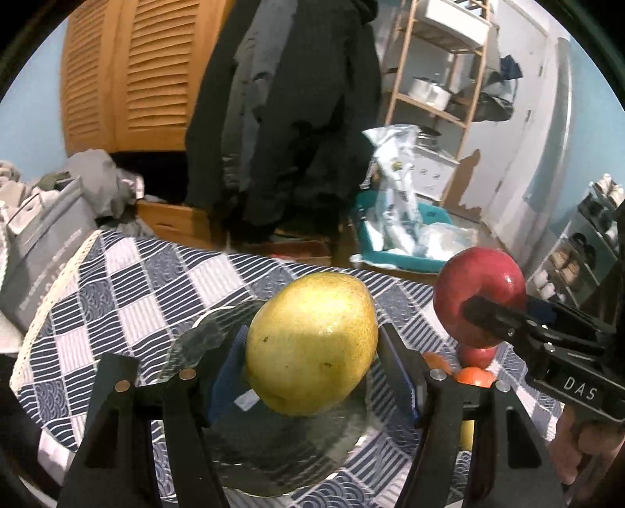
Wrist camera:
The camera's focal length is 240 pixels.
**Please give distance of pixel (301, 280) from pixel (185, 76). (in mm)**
about 673 millimeters

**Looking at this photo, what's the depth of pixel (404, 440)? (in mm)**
about 232 millimeters

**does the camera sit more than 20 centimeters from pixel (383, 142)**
yes

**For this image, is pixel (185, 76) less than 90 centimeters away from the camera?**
yes

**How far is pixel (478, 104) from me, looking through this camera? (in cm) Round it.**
about 56 centimeters

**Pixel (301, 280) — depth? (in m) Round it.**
about 0.11 meters

